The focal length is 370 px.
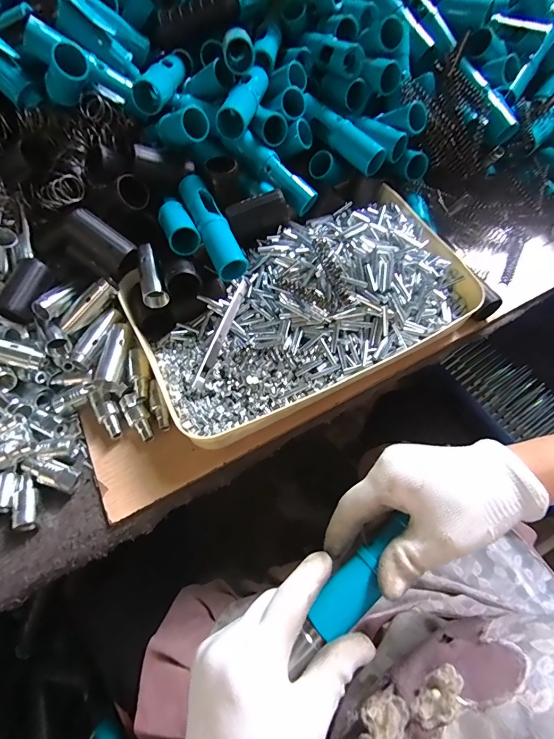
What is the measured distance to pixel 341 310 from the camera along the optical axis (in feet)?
1.16

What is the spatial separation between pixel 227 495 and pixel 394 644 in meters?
0.52

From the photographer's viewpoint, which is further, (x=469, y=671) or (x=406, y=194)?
(x=406, y=194)

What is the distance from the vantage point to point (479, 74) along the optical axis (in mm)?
451

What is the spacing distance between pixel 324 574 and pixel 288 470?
64.3 centimetres

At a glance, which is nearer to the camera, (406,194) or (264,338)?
(264,338)

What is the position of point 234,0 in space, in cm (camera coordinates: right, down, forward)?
(-4.6, -39.8, 40.5)

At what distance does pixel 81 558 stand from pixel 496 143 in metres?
0.62

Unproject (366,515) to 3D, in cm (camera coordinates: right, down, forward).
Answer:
(6.1, 10.0, 25.7)

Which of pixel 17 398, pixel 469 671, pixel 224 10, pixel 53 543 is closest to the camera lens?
pixel 469 671

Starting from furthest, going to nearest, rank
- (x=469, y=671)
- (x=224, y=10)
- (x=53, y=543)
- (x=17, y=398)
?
(x=224, y=10) → (x=17, y=398) → (x=53, y=543) → (x=469, y=671)

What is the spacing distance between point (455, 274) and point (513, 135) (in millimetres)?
208

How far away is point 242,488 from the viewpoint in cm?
81.6

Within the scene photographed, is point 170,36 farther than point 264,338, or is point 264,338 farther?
point 170,36

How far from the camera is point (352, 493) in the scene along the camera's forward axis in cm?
26.2

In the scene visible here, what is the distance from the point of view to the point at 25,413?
35.7cm

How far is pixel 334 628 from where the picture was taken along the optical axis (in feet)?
0.79

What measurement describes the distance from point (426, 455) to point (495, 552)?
0.845 ft

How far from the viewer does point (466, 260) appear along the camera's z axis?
459 millimetres

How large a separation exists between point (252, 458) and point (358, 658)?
0.18m

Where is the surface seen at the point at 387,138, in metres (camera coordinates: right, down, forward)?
(0.120, -0.250, 0.407)

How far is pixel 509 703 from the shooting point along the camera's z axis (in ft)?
0.61

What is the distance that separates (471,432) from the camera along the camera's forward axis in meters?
0.58
